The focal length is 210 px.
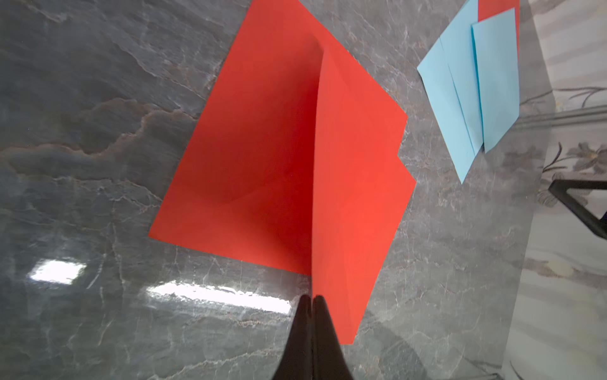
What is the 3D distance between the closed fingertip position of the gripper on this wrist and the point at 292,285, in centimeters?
9.5

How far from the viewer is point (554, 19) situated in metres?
0.45

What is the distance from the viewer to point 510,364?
1.869ft

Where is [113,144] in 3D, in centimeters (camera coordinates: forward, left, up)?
(11.6, 10.7, 2.2)

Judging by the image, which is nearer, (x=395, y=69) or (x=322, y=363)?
(x=322, y=363)

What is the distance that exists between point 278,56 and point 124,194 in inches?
5.27

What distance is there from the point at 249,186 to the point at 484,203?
0.43 metres

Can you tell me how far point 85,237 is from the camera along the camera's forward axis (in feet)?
0.37

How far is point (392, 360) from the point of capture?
273 mm

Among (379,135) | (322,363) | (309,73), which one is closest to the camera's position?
(322,363)

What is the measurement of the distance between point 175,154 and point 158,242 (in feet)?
0.17

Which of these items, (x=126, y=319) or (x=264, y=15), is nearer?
(x=126, y=319)

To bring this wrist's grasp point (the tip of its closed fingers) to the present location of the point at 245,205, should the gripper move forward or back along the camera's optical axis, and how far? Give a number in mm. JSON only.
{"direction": "forward", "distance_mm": 61}

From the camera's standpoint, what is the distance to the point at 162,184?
0.13 m

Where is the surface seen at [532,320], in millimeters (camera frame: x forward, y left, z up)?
(566, -598, -331)

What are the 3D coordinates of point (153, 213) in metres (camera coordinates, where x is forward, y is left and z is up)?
(0.128, 0.094, -0.014)

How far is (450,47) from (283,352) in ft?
1.24

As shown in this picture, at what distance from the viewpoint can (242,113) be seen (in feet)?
0.49

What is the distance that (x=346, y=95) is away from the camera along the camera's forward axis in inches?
7.84

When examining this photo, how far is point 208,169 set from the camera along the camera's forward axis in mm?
142

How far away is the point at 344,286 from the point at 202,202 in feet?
0.51

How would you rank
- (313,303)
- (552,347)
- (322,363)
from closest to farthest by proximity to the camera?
1. (322,363)
2. (313,303)
3. (552,347)

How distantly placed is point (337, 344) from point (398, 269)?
0.23 m

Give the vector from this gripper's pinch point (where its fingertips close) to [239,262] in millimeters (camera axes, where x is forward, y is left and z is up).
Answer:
(63, 52, -2)

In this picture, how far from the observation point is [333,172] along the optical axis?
0.20m

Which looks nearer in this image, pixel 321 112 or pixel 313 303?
pixel 313 303

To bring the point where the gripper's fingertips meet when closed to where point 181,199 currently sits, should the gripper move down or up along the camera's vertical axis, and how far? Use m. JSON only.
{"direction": "up", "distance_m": 0.044}
